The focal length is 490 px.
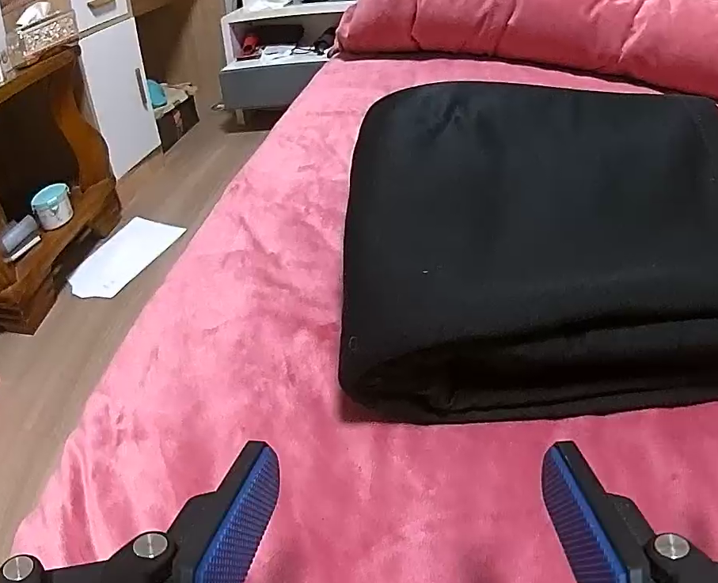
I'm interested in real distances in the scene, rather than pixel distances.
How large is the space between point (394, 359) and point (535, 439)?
82 millimetres

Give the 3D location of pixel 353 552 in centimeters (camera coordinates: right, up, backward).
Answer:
(-0.4, -10.6, -17.9)

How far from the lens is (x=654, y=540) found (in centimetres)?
6.6

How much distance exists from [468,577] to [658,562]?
12.4 cm

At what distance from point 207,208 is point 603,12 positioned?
44.20 inches

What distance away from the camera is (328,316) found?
0.284 meters

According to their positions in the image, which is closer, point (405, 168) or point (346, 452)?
point (346, 452)

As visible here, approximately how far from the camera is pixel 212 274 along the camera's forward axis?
1.101 feet

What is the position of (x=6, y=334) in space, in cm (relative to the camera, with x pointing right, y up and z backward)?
(-90.4, -9.3, -100.2)

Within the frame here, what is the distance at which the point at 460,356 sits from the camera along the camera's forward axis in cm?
19.5

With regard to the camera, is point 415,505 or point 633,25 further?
point 633,25

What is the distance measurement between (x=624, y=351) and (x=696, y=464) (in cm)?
7.7

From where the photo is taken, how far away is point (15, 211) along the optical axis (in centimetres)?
110.0

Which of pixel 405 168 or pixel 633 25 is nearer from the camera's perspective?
pixel 405 168

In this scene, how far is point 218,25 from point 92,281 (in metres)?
1.344

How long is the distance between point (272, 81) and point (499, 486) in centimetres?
165.2

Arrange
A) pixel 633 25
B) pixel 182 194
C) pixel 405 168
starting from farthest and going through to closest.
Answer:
pixel 182 194
pixel 633 25
pixel 405 168

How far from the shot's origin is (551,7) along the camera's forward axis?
1.880 ft

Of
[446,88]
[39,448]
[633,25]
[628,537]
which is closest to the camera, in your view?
[628,537]

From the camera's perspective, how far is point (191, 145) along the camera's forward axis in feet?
5.620

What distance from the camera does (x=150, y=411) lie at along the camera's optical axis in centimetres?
24.4

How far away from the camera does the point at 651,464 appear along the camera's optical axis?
0.193 metres

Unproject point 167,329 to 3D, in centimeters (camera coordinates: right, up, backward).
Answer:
(-12.5, -2.3, -29.9)
